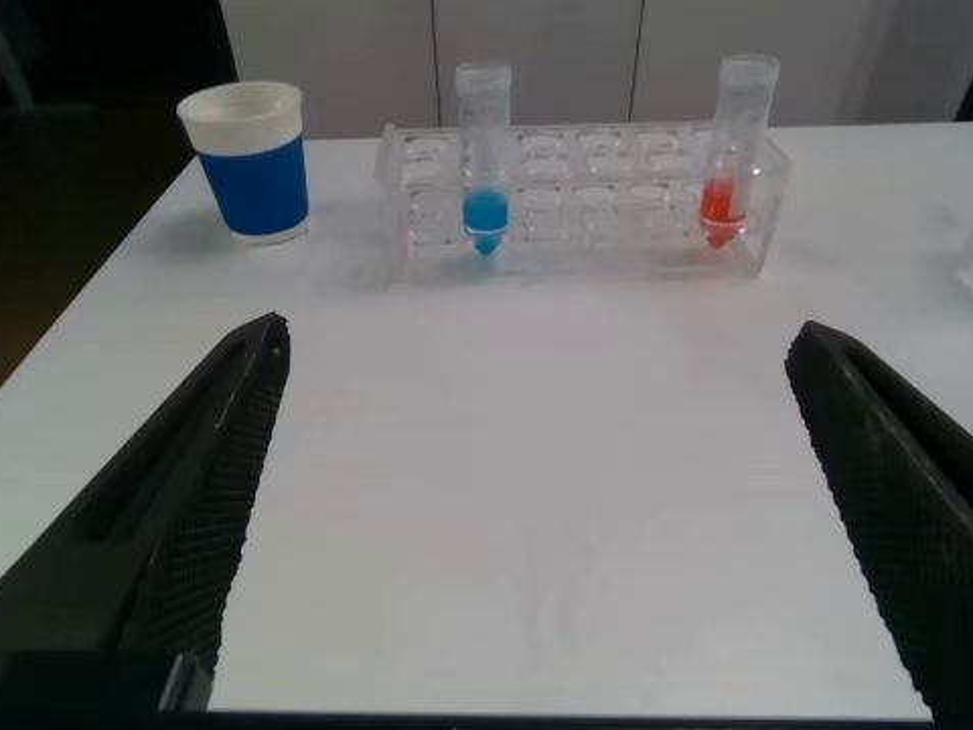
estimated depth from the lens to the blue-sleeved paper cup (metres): 0.40
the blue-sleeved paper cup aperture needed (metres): 0.06
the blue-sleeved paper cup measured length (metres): 0.11
